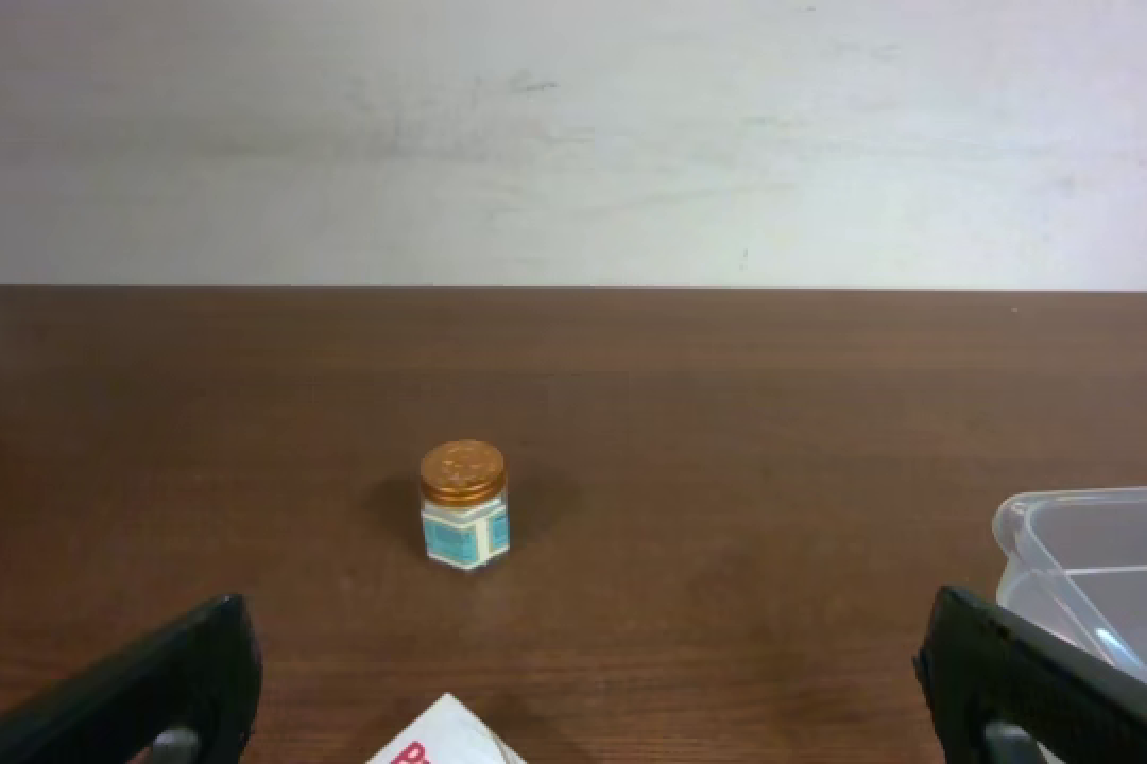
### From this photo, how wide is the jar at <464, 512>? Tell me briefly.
To fit around the jar at <464, 512>, the fingers should spread 1.5 in.

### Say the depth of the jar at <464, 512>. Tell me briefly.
The jar at <464, 512> sits 12.1 in from the camera.

